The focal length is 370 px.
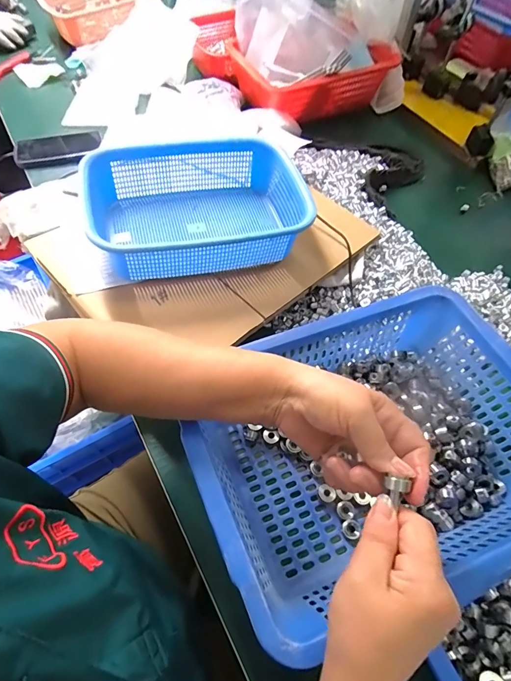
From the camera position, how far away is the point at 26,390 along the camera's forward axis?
243 millimetres

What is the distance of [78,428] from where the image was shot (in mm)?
766

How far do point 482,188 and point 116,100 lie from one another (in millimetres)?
863

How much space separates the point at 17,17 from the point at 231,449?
1.27 m

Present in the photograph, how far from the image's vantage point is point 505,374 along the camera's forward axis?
1.376 feet

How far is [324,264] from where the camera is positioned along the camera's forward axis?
543 millimetres

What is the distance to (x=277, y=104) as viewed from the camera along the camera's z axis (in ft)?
2.46

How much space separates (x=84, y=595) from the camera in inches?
7.63

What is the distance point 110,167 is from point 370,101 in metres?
0.62

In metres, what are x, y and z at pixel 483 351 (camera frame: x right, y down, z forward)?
(0.255, 0.017, 0.435)

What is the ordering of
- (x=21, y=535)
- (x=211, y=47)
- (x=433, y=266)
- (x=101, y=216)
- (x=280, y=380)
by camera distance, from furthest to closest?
(x=211, y=47) > (x=433, y=266) > (x=101, y=216) > (x=280, y=380) > (x=21, y=535)

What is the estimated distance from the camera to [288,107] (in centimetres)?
75.9

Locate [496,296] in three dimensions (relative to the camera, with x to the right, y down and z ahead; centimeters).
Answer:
(36.1, -6.1, 59.3)

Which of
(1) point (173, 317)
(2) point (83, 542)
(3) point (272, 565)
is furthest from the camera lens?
(1) point (173, 317)

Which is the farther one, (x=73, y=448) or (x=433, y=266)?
(x=73, y=448)

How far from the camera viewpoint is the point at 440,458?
0.41 meters

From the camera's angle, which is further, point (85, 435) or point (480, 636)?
point (85, 435)

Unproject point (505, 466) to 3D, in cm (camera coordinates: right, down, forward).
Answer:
(28.0, 14.6, 42.2)

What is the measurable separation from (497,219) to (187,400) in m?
0.69

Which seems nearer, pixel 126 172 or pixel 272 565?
pixel 272 565

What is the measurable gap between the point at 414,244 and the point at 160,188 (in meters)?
0.42

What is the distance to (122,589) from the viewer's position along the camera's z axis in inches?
8.75

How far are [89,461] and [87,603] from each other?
29.13 inches
